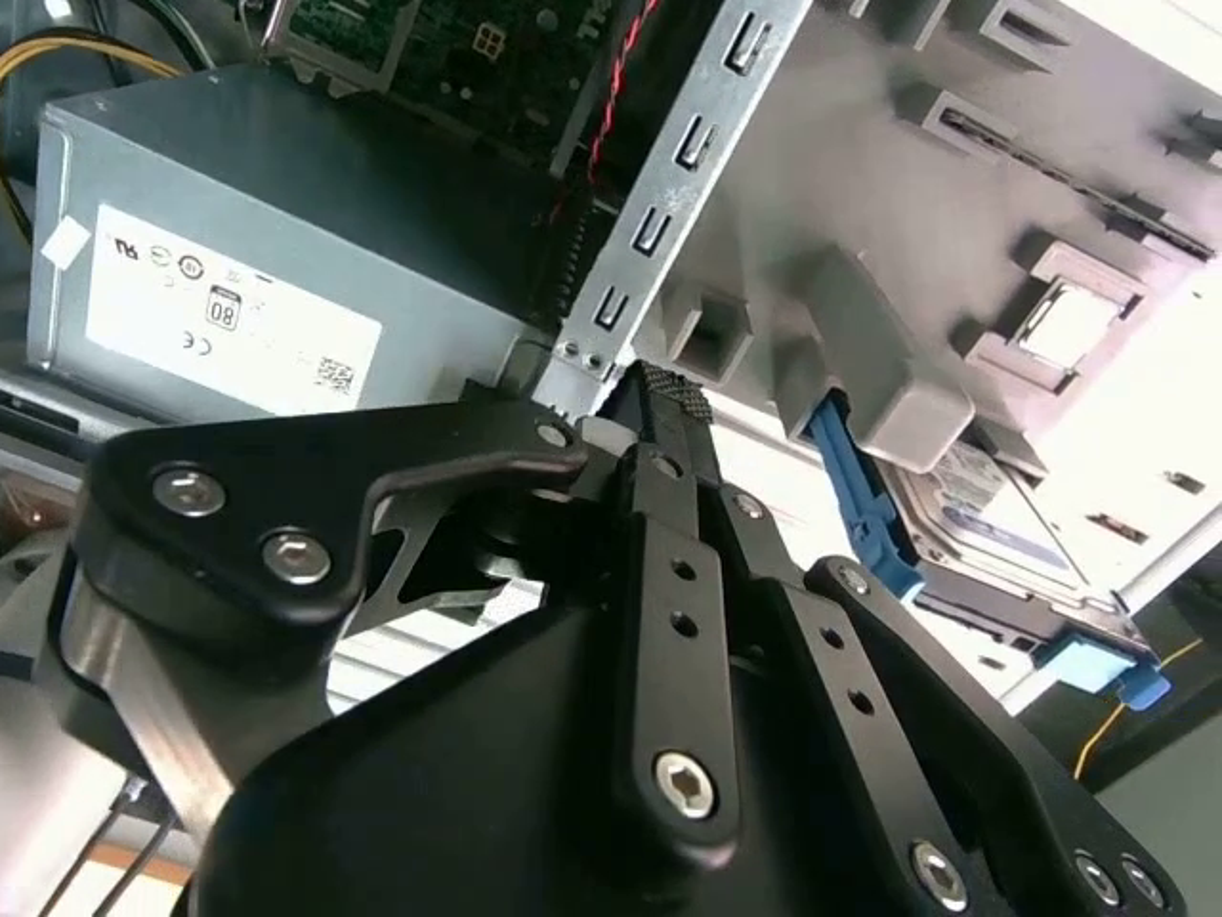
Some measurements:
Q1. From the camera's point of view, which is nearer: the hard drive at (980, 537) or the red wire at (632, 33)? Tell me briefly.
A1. It looks like the red wire is nearer.

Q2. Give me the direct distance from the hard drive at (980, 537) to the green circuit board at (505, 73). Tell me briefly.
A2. Around 256 mm, point to point.

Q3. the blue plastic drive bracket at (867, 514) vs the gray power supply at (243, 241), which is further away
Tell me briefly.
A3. The blue plastic drive bracket, I'd say.

